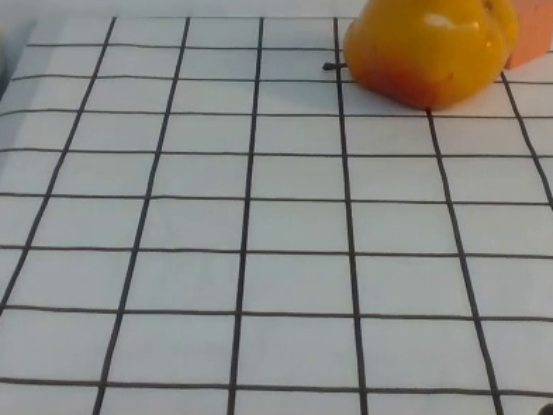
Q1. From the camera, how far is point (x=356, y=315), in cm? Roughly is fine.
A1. Point (x=356, y=315) sits about 34 cm away.

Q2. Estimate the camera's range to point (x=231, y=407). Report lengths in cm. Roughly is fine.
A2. That's 30 cm.

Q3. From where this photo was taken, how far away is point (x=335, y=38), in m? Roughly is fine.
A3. Roughly 0.54 m.

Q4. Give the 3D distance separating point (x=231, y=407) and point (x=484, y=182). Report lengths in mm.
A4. Approximately 184 mm.

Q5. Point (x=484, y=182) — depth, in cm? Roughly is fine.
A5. About 42 cm from the camera.

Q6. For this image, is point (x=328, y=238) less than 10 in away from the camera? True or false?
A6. False

